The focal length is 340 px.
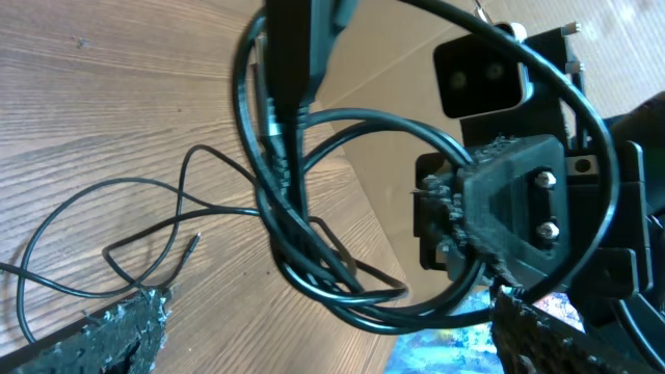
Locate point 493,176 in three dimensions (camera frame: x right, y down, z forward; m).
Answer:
(0.054, -0.004, 0.114)

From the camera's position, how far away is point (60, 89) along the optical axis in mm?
364

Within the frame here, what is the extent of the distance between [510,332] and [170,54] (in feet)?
1.91

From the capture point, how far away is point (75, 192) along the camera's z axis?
33.7 cm

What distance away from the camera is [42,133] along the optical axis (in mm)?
333

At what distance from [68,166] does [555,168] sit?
16.34 inches

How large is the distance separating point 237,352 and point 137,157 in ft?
0.88

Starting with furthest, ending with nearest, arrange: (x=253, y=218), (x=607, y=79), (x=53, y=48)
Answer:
(x=607, y=79), (x=253, y=218), (x=53, y=48)

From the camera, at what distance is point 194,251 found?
42.2cm

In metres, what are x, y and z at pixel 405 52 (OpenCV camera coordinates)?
(0.168, -0.314, 0.782)

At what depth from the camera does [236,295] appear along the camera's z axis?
448 mm

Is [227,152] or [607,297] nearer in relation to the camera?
[607,297]

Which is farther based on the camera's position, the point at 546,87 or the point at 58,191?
the point at 58,191

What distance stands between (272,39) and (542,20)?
2.536ft

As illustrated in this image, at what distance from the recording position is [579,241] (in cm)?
14.0

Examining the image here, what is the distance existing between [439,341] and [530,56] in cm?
96.1

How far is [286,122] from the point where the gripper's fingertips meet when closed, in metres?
0.06

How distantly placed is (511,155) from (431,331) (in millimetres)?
949

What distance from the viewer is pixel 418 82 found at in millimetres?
786

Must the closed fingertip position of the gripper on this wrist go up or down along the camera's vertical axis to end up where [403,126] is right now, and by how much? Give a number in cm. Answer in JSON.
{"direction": "up", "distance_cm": 5.6}

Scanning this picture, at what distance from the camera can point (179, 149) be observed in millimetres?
463

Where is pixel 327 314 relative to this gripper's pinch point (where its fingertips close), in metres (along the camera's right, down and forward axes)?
(-0.009, 0.187, 0.492)

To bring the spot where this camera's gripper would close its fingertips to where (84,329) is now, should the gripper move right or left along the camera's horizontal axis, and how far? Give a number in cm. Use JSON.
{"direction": "left", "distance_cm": 4.9}

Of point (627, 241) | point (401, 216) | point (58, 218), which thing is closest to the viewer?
point (627, 241)

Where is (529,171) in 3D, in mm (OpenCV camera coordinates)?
(79, -6, 135)

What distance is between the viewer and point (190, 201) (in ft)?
1.47

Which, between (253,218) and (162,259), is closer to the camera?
(162,259)
